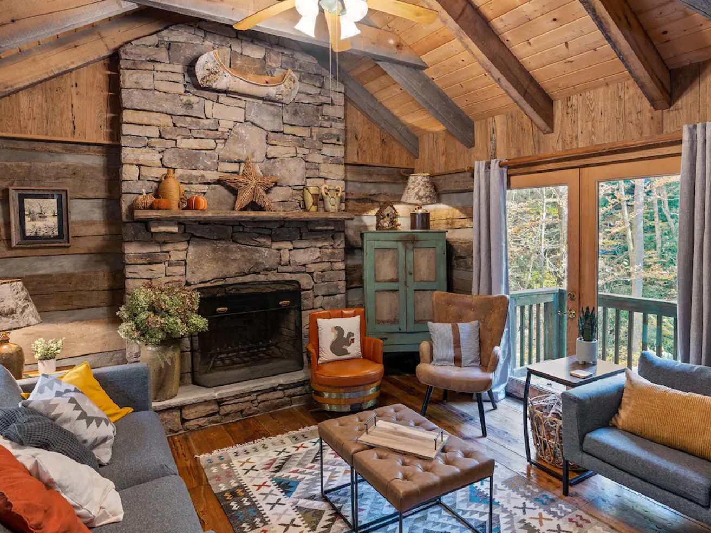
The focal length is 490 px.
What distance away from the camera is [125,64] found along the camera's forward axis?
362 cm

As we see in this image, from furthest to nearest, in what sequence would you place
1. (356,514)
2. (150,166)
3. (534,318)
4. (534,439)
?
1. (534,318)
2. (150,166)
3. (534,439)
4. (356,514)

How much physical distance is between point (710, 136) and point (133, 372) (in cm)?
364

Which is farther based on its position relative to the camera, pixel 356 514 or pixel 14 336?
pixel 14 336

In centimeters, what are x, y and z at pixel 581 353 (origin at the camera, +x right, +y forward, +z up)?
(148, 314, -57)

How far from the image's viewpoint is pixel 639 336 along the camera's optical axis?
3501mm

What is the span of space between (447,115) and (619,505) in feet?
11.1

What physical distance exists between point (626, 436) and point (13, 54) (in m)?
4.34

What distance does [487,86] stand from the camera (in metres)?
3.98

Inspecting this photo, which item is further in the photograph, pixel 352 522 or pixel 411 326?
pixel 411 326

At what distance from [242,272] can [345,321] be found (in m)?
0.98

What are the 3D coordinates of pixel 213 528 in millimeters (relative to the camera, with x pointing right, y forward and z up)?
(-723, 2490, -1337)

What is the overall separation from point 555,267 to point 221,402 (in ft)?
9.70

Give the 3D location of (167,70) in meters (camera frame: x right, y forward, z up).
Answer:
(-1.44, 3.76, 1.50)

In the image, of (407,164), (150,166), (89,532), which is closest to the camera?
(89,532)

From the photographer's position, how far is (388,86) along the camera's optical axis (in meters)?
4.64

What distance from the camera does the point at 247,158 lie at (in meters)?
4.13

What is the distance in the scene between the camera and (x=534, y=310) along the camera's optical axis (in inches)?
174

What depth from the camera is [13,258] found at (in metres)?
3.57

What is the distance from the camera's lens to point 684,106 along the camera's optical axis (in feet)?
9.81

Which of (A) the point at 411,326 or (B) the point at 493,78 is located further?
(A) the point at 411,326

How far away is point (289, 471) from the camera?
305 centimetres

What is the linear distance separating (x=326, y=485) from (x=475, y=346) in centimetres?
167
